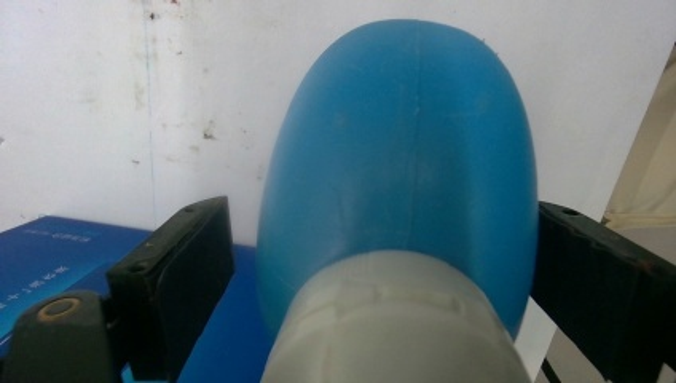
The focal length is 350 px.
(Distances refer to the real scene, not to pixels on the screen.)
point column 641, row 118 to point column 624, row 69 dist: 1.3 inches.
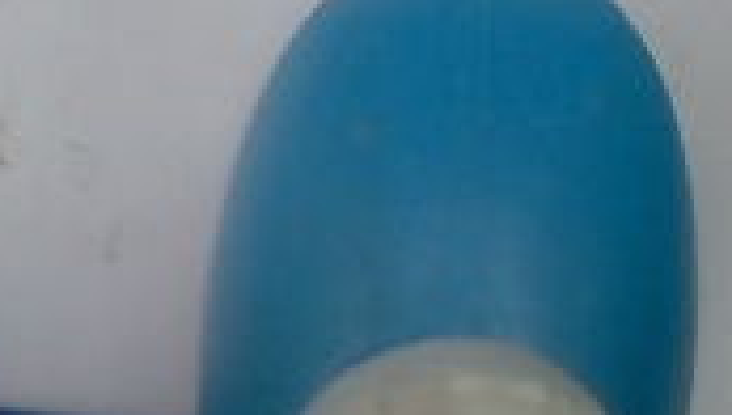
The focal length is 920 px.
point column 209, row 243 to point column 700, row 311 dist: 5.6 inches.
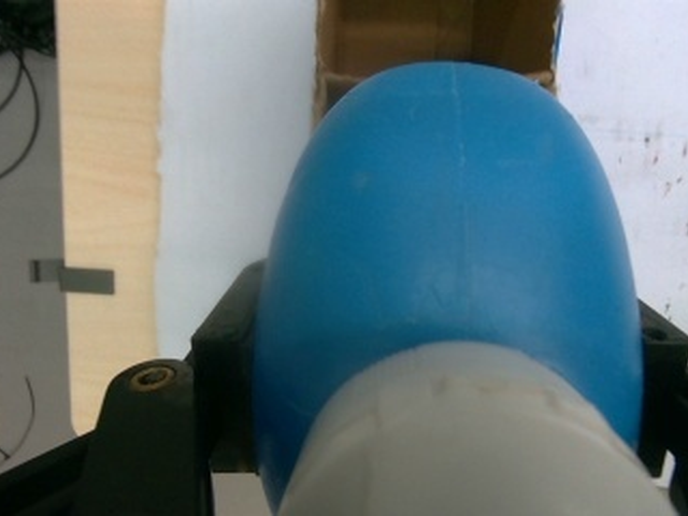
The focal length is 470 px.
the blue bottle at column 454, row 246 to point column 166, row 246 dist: 14.3 inches.
